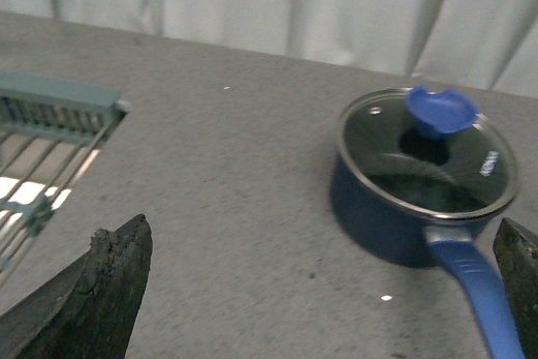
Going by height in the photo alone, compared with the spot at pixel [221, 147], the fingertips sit lower.
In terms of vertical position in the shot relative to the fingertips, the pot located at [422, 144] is further up.
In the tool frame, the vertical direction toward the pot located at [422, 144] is down.
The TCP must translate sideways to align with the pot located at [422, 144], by 0.121 metres right.
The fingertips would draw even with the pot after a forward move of 0.257 metres.
